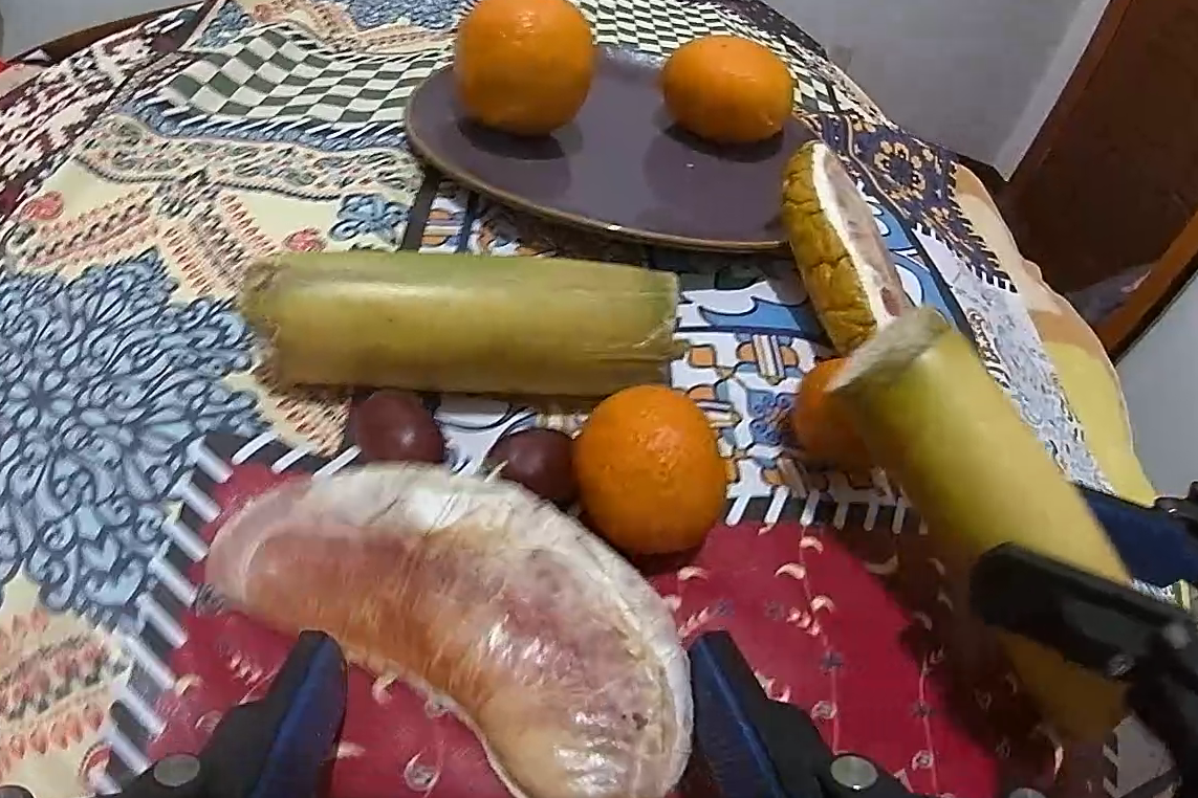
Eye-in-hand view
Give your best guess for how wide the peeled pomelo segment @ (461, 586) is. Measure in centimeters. 4.2
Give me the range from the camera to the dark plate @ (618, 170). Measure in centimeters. 24.0
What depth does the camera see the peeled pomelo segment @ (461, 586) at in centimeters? 11.9
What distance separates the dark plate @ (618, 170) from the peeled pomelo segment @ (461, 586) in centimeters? 19.7
